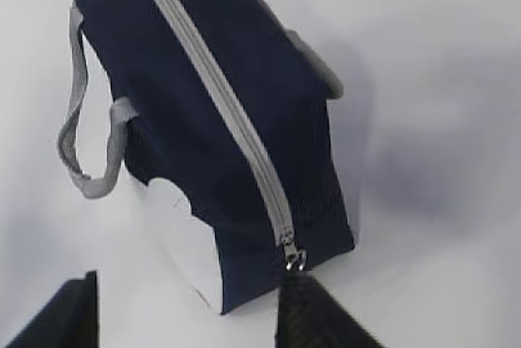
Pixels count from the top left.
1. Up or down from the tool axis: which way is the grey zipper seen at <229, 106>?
down
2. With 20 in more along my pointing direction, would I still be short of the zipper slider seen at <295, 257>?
no
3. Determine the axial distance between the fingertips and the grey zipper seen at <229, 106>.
28.2 cm
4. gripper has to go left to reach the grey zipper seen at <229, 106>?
no
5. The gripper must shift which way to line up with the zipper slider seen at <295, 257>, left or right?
right
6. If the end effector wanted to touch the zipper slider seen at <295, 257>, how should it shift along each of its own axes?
right 8.7 cm, down 16.7 cm, forward 30.0 cm
